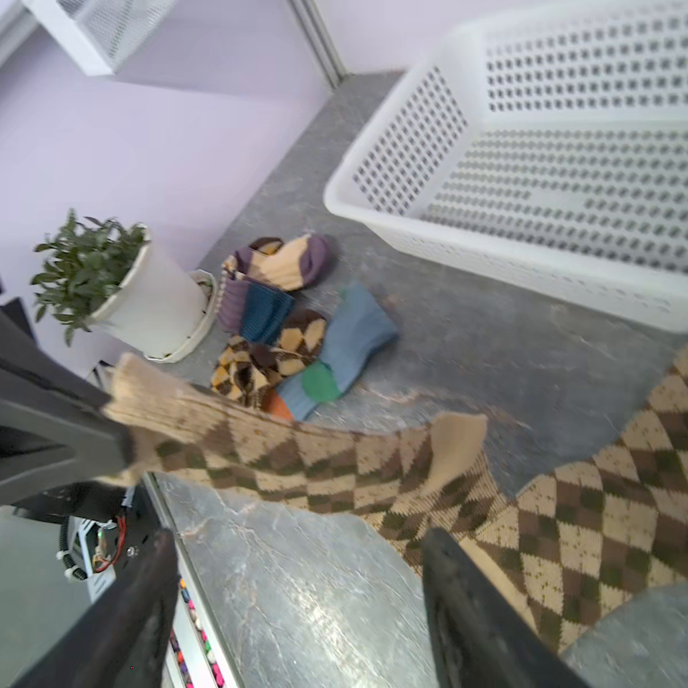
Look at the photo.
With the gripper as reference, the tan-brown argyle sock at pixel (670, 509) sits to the right.
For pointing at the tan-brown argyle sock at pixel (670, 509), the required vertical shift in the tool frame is down.
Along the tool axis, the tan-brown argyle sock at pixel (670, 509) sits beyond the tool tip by 4.0 in.
